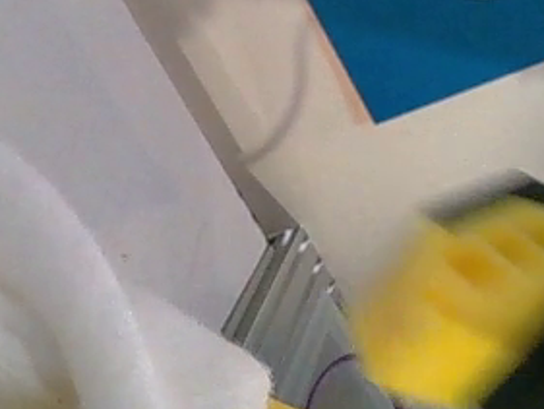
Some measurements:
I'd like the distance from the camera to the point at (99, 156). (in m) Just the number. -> 0.576
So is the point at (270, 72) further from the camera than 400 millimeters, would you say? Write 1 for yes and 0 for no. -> 1
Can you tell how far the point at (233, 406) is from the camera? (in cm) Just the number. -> 7.7
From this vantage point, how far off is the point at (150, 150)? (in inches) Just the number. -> 24.9
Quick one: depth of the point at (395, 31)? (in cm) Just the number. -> 68.2
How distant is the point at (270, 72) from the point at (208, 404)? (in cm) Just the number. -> 67.6
